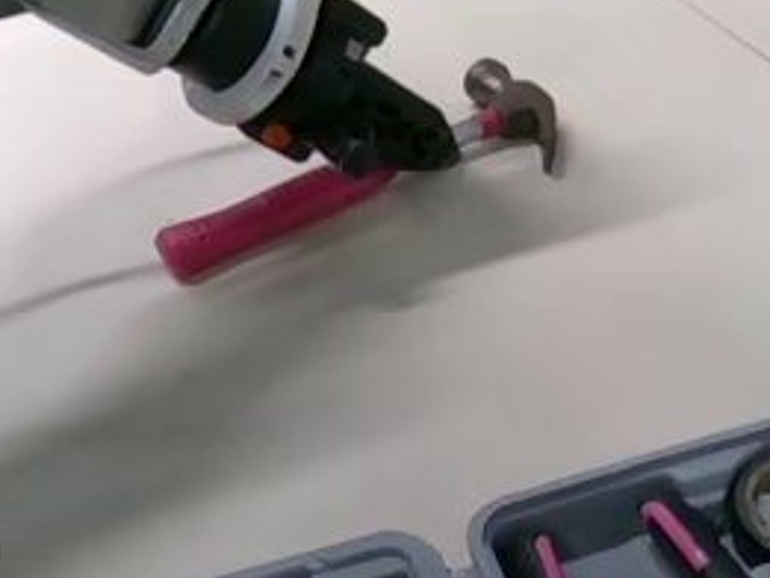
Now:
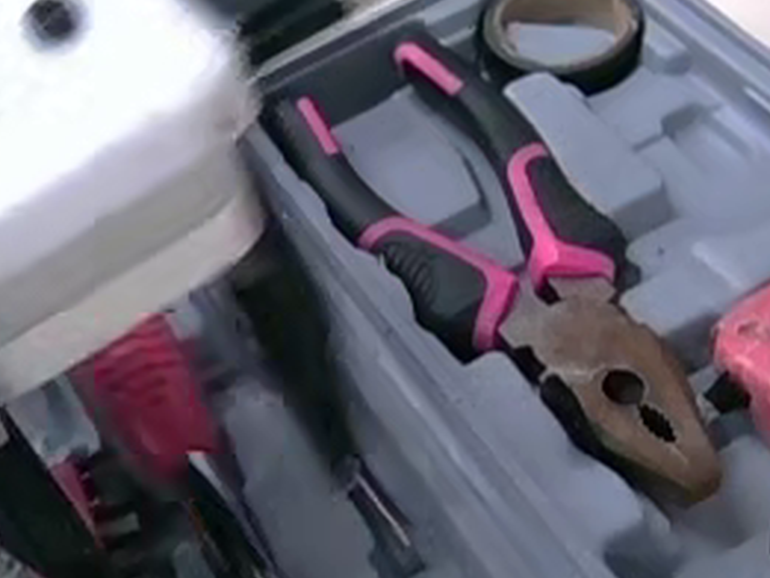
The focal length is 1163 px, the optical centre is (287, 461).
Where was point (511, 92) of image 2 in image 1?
[758, 577]
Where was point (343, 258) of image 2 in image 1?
out of view
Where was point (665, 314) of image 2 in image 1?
out of view
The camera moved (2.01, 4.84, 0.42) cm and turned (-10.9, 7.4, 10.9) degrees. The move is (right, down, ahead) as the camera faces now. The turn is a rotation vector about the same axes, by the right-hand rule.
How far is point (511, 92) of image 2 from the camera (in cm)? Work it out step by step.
Match in image 1: (758, 577)
Lens distortion: small
Corrected for the turn = (758, 577) rotated by (10.9, -7.4, -10.9) degrees = (586, 282)
Shift in y = 282 - 92 = 190 px
Pixels from centre = 282 - 461 = -179 px
Depth = (focal length * move down - pixels from centre * move ahead) / shift = (1163 * 4.84 - (-179) * 0.42) / 190 = (5628.92 - (-75.18)) / 190 = 5704.1 / 190 = 30.0 cm
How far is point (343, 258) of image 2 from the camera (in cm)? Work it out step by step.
Match in image 1: out of view, so can't triangulate
Depth by eye ~ 27.5 cm
